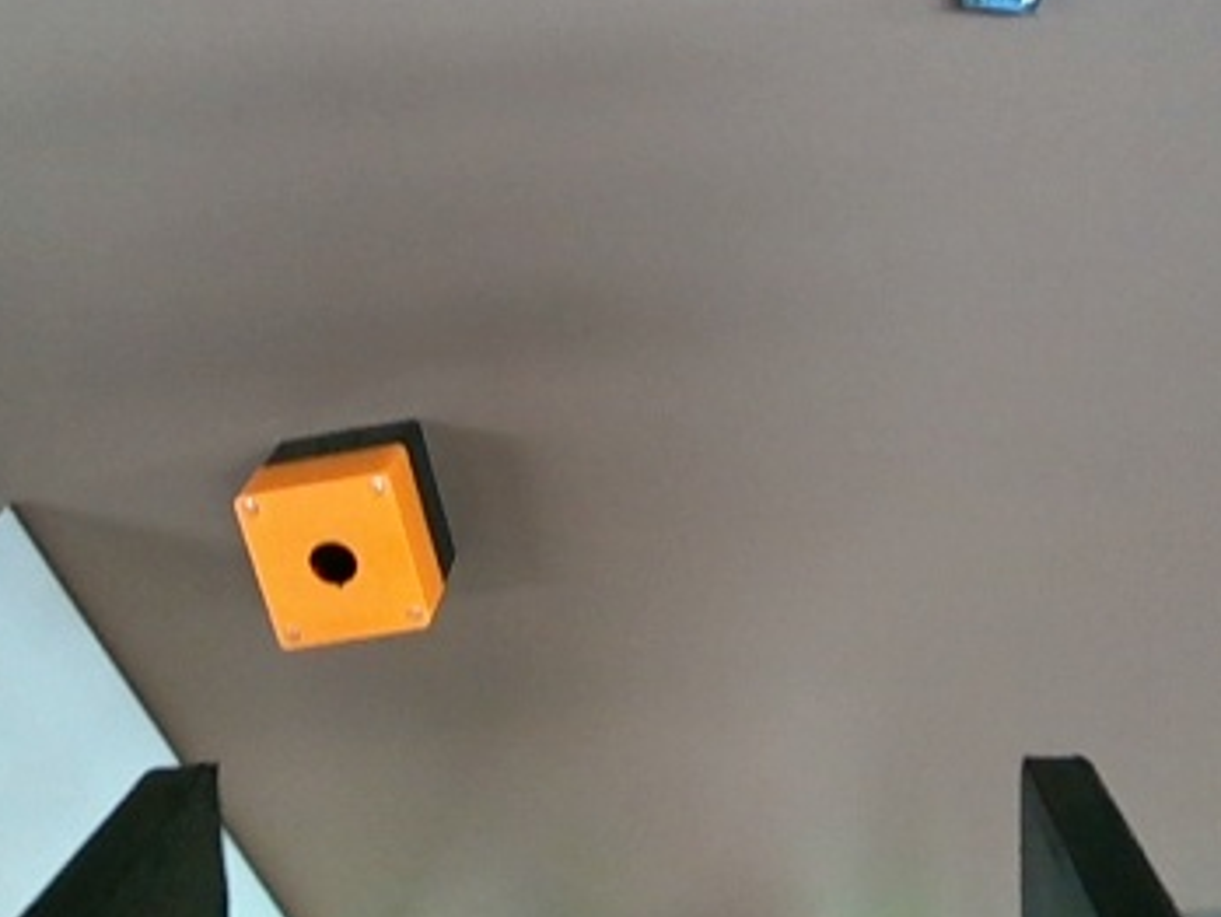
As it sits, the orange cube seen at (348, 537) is 63 mm tall.
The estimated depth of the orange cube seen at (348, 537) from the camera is 598 mm.
